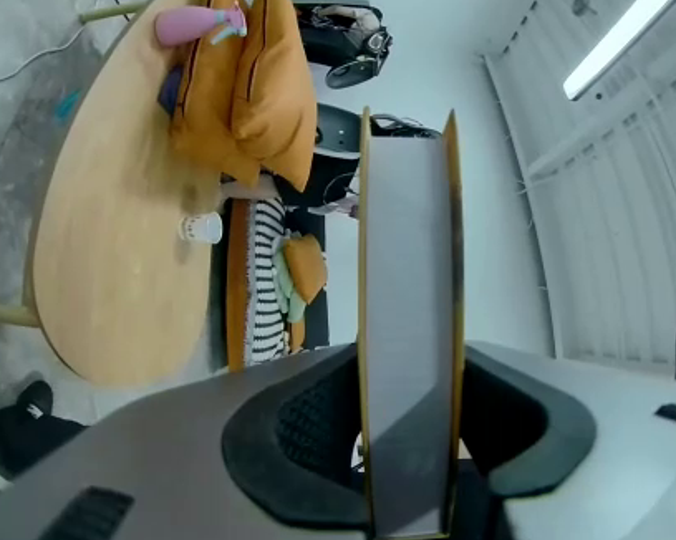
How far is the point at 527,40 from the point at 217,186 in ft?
11.591

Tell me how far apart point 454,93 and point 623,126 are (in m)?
1.927

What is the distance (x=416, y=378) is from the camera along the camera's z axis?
84 mm

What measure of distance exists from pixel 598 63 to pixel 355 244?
2.343m

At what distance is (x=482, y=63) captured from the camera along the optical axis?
2.315 m

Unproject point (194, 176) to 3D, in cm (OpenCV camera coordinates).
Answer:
(-39.4, -23.2, 63.1)

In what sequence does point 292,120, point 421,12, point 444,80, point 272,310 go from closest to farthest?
point 292,120 < point 272,310 < point 421,12 < point 444,80

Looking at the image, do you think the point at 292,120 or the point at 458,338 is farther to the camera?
the point at 292,120

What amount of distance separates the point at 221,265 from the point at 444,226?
1.711 meters

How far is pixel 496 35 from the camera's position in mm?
1780

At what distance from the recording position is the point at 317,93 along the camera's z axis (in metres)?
2.319

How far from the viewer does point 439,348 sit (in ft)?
0.269

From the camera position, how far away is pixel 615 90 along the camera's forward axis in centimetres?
82.3

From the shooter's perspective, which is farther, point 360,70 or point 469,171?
point 469,171

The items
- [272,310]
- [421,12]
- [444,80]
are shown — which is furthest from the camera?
[444,80]

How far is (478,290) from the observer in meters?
2.007

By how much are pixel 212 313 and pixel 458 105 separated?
309.2 cm

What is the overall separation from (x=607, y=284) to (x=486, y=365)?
8.027 feet

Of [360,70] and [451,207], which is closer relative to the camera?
[451,207]

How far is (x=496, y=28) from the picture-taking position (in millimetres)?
1689

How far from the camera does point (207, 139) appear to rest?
1.679 ft

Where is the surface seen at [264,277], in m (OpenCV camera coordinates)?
(-0.416, 0.046, 1.460)

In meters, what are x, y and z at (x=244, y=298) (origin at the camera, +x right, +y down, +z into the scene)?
(-0.505, 0.160, 1.390)
